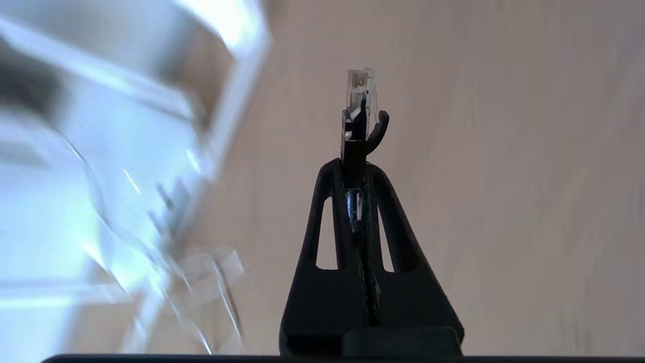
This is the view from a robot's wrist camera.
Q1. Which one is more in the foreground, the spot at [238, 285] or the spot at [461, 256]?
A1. Should be the spot at [461, 256].

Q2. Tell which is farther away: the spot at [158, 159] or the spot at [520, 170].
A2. The farther one is the spot at [158, 159].

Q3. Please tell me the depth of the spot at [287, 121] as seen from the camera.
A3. Its depth is about 13.9 inches.

